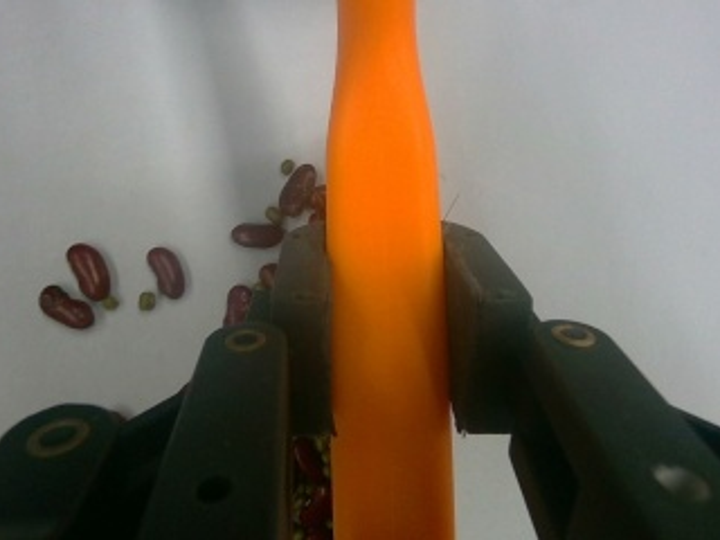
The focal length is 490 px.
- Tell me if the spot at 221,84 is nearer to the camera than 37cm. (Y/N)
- Y
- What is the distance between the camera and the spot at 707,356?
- It's 18.4cm away.
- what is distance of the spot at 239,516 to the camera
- About 4.4cm from the camera.
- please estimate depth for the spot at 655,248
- About 18.5cm.
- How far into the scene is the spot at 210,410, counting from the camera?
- Depth: 5.7cm.
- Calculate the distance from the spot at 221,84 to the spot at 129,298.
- 7.2cm or so.
